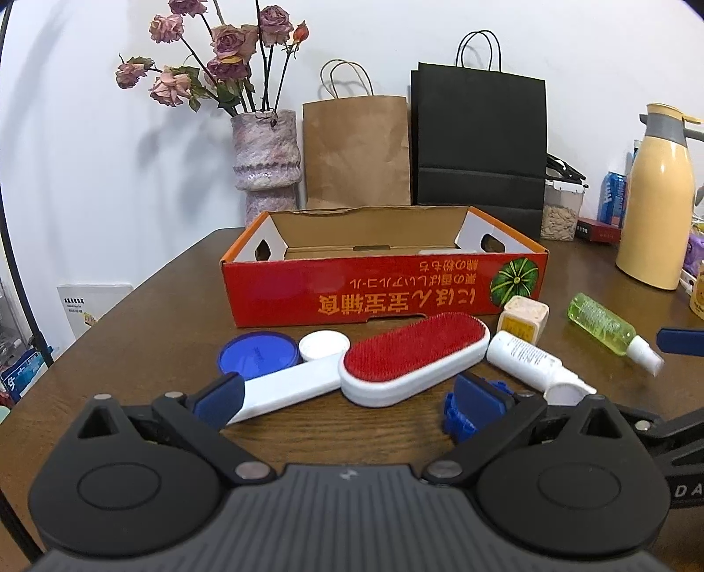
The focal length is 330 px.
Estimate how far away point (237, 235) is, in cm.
63.5
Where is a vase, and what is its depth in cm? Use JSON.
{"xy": [266, 159], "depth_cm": 53.8}
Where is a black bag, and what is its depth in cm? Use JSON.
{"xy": [480, 150], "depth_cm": 51.8}
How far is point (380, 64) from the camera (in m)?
0.552
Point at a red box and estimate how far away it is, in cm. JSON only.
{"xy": [383, 282], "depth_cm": 30.0}
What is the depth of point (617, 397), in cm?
19.6
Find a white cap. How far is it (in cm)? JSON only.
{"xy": [324, 344], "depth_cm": 26.3}
